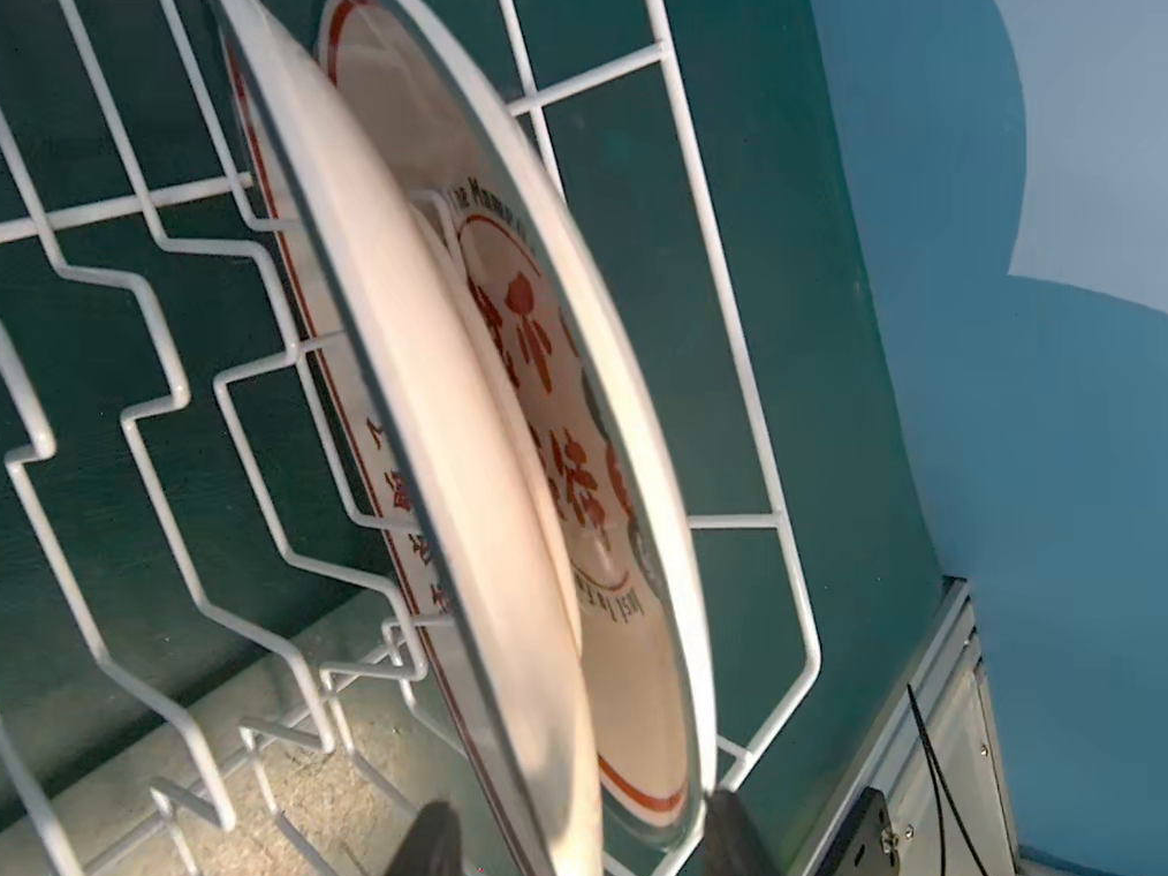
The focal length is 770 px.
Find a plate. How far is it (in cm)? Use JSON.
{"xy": [437, 443], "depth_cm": 8.7}
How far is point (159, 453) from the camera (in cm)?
22.2
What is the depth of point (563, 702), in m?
0.094
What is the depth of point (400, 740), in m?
0.278
